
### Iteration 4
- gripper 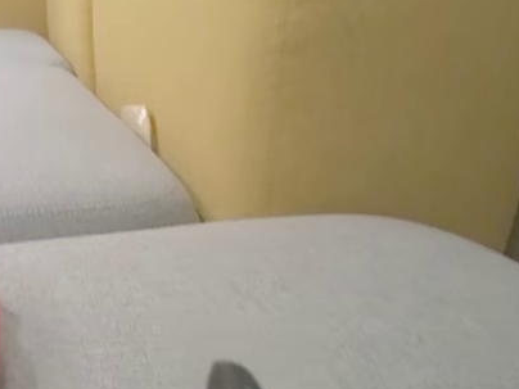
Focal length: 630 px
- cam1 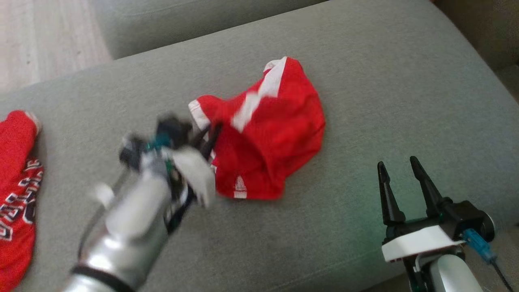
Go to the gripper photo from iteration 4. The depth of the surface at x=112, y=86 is 143 cm.

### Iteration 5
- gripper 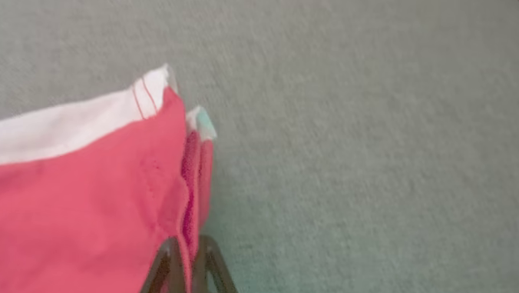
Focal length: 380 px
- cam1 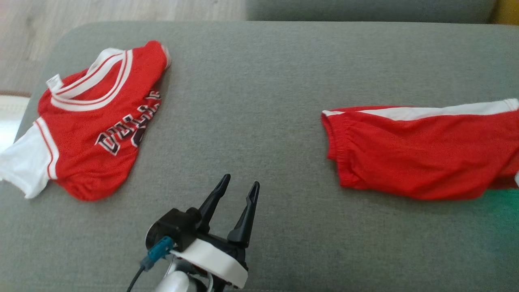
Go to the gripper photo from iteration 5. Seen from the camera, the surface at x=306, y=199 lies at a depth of 17 cm.
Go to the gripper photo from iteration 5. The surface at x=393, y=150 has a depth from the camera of 19 cm.
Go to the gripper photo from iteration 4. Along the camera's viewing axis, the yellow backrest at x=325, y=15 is 64 cm out.
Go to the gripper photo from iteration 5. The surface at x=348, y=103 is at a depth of 20 cm.
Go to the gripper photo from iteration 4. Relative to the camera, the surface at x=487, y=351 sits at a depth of 36 cm.
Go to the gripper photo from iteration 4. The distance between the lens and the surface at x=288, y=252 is 46 cm.
